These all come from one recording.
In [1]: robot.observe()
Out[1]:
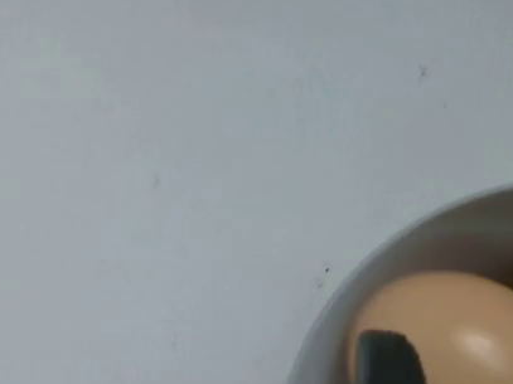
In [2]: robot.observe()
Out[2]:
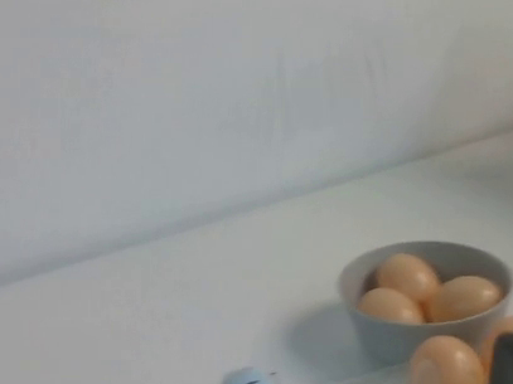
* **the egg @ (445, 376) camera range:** 43 centimetres.
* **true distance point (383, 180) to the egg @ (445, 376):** 45 centimetres.
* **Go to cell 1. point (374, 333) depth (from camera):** 11 centimetres.
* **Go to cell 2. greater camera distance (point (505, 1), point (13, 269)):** Point (505, 1).
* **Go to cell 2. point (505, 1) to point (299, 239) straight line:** 40 centimetres.
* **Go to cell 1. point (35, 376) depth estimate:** 29 centimetres.
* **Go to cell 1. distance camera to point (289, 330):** 25 centimetres.
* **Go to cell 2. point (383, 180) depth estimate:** 86 centimetres.
